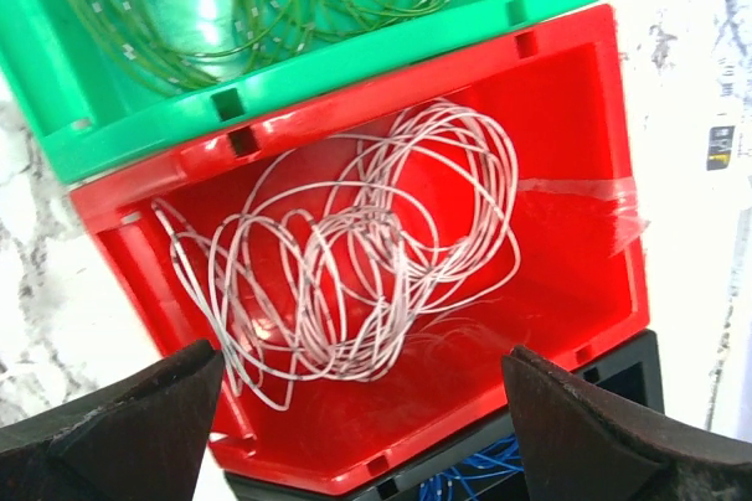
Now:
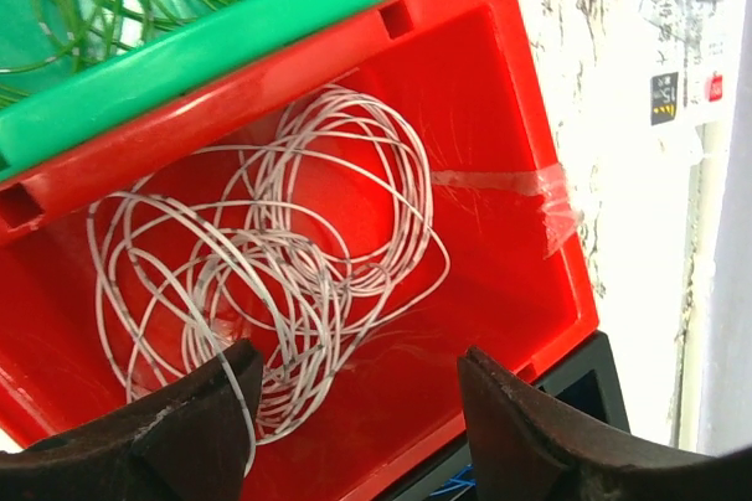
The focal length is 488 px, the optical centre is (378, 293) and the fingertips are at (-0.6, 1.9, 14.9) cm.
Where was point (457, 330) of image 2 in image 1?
[516, 321]
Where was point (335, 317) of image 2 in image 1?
[412, 296]
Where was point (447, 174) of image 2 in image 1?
[531, 181]
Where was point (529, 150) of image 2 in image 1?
[610, 162]
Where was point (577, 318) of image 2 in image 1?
[632, 312]
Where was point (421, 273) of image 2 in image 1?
[492, 268]
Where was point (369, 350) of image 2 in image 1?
[439, 329]
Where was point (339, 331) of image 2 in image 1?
[414, 310]
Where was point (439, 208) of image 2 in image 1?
[517, 213]
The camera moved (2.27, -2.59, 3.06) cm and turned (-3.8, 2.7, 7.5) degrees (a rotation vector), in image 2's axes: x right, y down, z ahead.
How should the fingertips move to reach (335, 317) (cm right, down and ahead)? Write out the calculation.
Same point in image 1: (412, 296)
Lens distortion: small
Corrected for the turn = (412, 296) rotated by (3.8, -2.7, -7.5) degrees = (387, 261)
Shift in y = 261 - 317 = -56 px
Pixels from centre = 261 - 293 = -32 px
Depth = (focal length * move down - pixels from centre * move ahead) / shift = (488 * (-2.59) - (-32) * 3.06) / (-56) = (-1263.92 - (-97.92)) / (-56) = -1166 / (-56) = 20.8 cm
Right of the camera = (x - centre x) * depth / focal length = (335 - 378) * 20.8 / 488 = -1.8 cm
Down from the camera = (y - centre y) * depth / focal length = (317 - 293) * 20.8 / 488 = 1.0 cm
Offset = (right, down, depth) - fingertips = (-1.8, 1.0, 20.8) - (-0.6, 1.9, 14.9) = (-1.2, -0.9, 5.9) cm
Between the fingers? no
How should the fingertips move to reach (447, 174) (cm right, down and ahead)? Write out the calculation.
Same point in image 1: (531, 181)
Lens distortion: small
Corrected for the turn = (531, 181) rotated by (3.8, -2.7, -7.5) degrees = (491, 130)
Shift in x = 491 - 447 = 44 px
Pixels from centre = 491 - 378 = 113 px
Depth = (focal length * move right - pixels from centre * move ahead) / shift = (488 * 2.27 - 113 * 3.06) / 44 = (1107.76 - 345.78) / 44 = 761.98 / 44 = 17.3 cm
Right of the camera = (x - centre x) * depth / focal length = (447 - 378) * 17.3 / 488 = 2.4 cm
Down from the camera = (y - centre y) * depth / focal length = (174 - 293) * 17.3 / 488 = -4.2 cm
Offset = (right, down, depth) - fingertips = (2.4, -4.2, 17.3) - (-0.6, 1.9, 14.9) = (3.0, -6.1, 2.4) cm
Between the fingers? no
